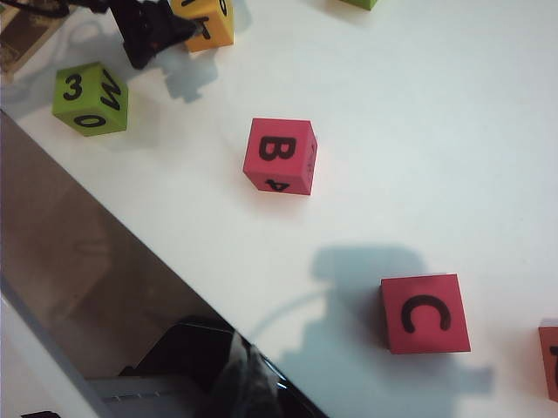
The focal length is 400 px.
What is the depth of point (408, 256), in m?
0.332
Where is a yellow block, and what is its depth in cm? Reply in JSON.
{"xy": [220, 37], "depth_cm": 41.7}
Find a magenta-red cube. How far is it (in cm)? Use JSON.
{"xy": [280, 160], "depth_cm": 32.5}
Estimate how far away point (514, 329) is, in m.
0.301
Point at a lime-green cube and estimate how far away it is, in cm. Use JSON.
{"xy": [90, 102], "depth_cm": 38.3}
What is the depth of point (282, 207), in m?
0.367
